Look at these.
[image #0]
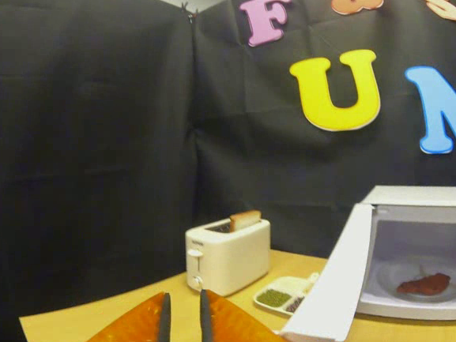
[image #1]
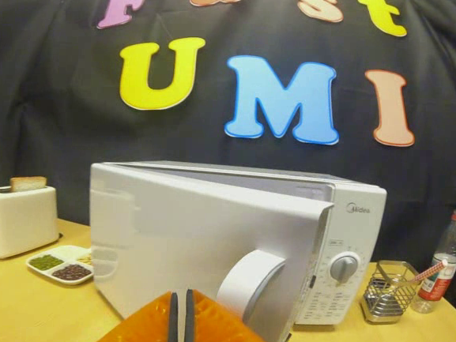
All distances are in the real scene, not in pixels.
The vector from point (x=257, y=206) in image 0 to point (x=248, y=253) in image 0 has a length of 15.6 in.
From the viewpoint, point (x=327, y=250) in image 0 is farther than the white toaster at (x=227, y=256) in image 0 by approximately 10.7 in.
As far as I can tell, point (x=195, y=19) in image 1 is 31.6 in from the camera.
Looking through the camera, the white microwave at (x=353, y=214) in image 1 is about 10.9 in away.
